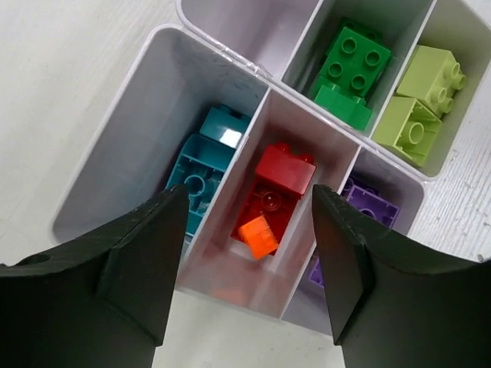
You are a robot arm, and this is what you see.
Suppose the orange brick seen at (255, 232) stays put and the stored green brick seen at (356, 60) is blown toward it. Would the stored green brick seen at (356, 60) drift to the right in the photo? Answer: No
Which direction would be a mistaken instruction for sliding from the orange brick seen at (255, 232) over to the purple brick seen at (370, 203) in this image, left or right? Answer: Left
After applying np.flipud to the image, which would appear higher, the purple brick seen at (370, 203) or the stored green brick seen at (356, 60)? Answer: The purple brick
If horizontal pixel positions are counted from the image's right edge, is the stored green brick seen at (356, 60)'s value larger or smaller than the gripper's? Answer: Smaller
